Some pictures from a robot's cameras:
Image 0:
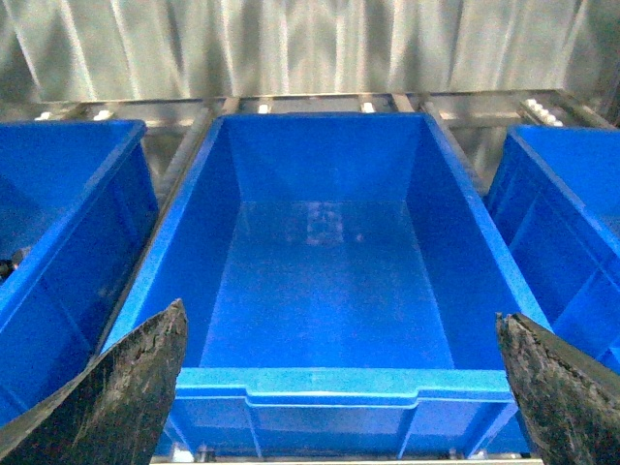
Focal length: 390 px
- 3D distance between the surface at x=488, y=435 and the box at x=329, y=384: 6.9 in
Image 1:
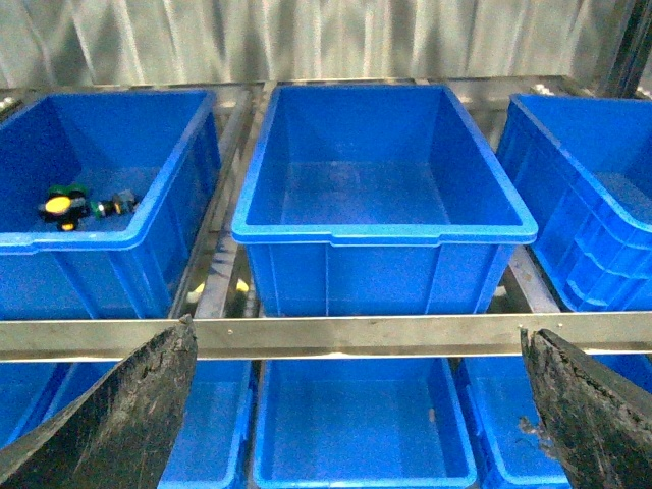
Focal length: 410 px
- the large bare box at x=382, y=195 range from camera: 30.8 in
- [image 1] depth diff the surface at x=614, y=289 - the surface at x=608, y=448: 16.7 in
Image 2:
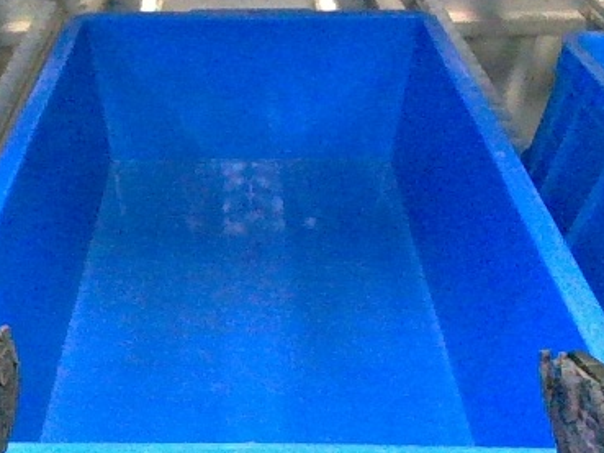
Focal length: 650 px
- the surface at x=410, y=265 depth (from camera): 25.3 in
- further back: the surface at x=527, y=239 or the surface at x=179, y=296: The surface at x=179, y=296
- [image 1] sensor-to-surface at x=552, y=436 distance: 3.5 in
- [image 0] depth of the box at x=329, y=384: 10.9 in
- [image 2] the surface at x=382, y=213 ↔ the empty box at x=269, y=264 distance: 5.7 in
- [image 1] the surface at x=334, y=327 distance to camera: 19.3 in
